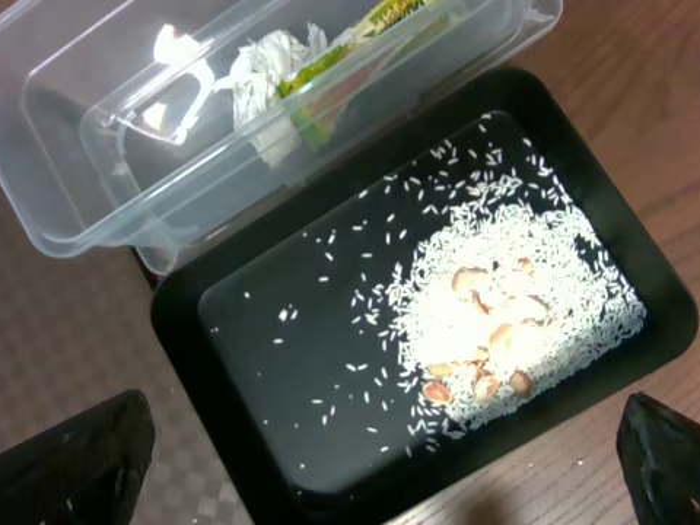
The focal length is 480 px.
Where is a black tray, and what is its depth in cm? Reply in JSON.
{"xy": [253, 379], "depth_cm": 31.3}
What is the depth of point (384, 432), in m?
0.298
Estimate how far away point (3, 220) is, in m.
0.356
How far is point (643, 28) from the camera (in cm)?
30.0
